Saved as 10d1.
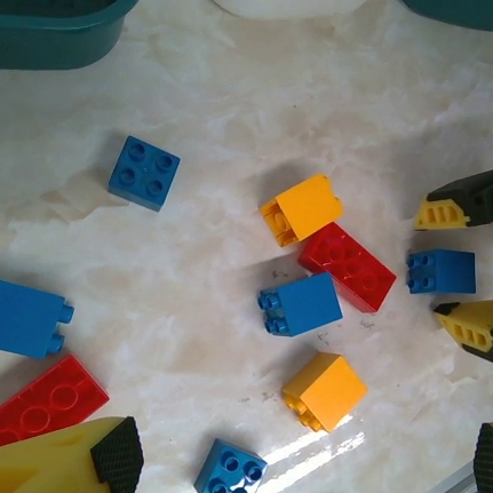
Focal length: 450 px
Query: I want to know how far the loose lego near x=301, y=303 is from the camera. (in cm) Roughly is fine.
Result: Around 28 centimetres.
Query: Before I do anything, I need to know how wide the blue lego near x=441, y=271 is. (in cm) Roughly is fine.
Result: Somewhere near 3 centimetres.
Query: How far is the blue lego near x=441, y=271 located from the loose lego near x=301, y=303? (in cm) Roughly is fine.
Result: roughly 11 centimetres
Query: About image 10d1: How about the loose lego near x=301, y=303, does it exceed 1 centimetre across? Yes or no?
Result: yes
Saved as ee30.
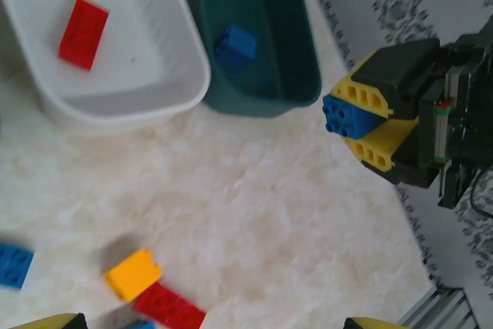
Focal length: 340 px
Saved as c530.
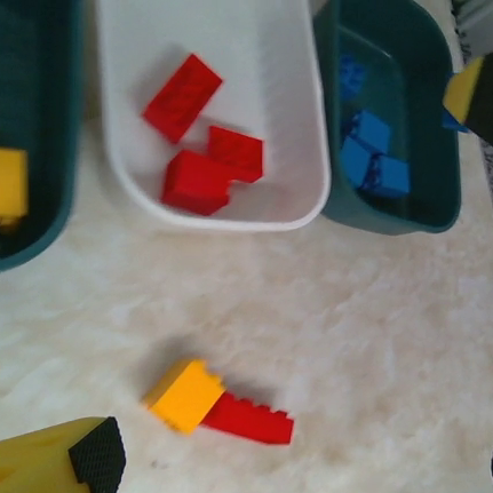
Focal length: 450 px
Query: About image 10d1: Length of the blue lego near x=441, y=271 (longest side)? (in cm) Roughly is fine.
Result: close to 5 centimetres
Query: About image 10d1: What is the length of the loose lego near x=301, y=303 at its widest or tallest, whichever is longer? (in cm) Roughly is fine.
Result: Roughly 5 centimetres.
